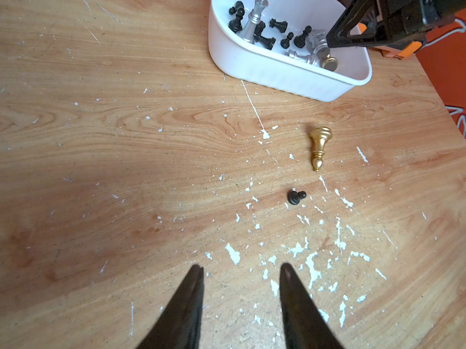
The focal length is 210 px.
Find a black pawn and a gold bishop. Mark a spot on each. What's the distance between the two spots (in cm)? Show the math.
Black pawn: pixel (296, 196), depth ≈ 25.1 cm
Gold bishop: pixel (318, 146), depth ≈ 28.9 cm
Offset in the image plane ≈ 7.0 cm
Depth offset = 28.9 - 25.1 = 3.8 cm
Total distance = sqrt(offset in the image plane^2 + depth offset^2) = sqrt(7.0^2 + 3.8^2) = 8.0 cm
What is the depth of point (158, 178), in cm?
20.8
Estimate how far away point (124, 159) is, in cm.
20.2
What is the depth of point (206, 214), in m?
0.212
